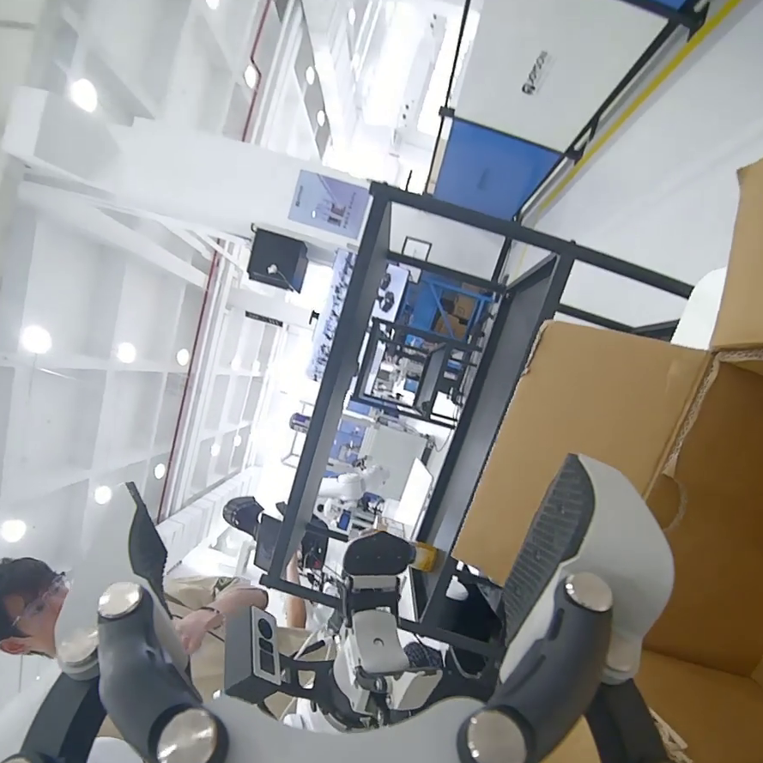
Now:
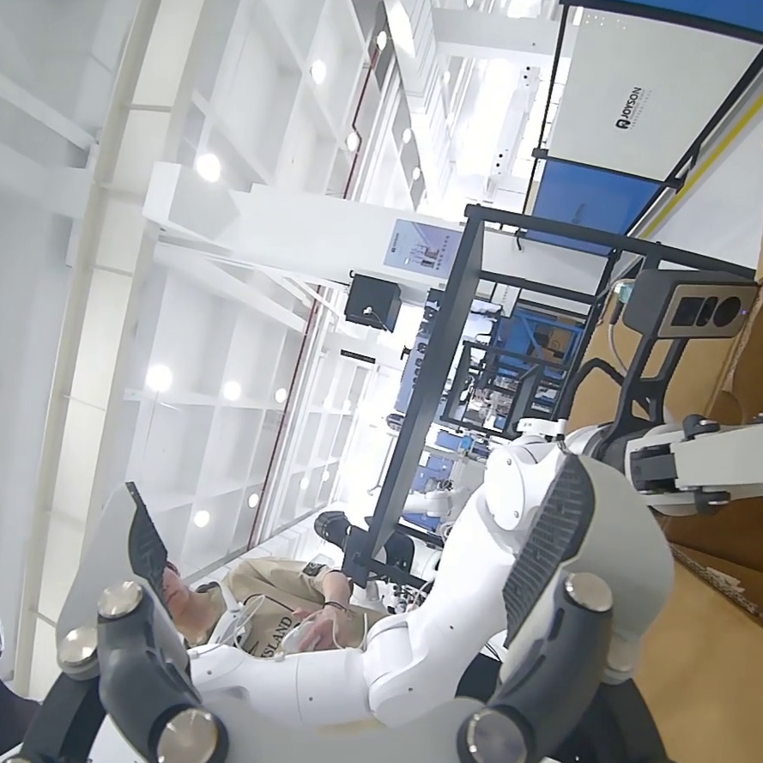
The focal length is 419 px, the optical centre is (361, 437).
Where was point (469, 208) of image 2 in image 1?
[375, 185]
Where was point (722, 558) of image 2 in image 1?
[646, 646]
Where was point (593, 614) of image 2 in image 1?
on the gripper
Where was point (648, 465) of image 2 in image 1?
hidden
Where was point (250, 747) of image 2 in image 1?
on the gripper
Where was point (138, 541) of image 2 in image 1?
on the gripper
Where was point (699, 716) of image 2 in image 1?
out of view
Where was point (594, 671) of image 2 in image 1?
on the gripper
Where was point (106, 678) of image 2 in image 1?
on the gripper
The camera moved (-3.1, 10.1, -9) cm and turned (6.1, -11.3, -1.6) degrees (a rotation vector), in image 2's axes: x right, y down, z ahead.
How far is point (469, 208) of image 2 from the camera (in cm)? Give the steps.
In image 1: (375, 185)
Lens distortion: too large to triangulate
Depth by eye ≈ 80.9 cm
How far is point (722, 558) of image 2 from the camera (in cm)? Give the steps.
In image 1: (646, 646)
Lens distortion: too large to triangulate
Depth by eye ≈ 34.3 cm
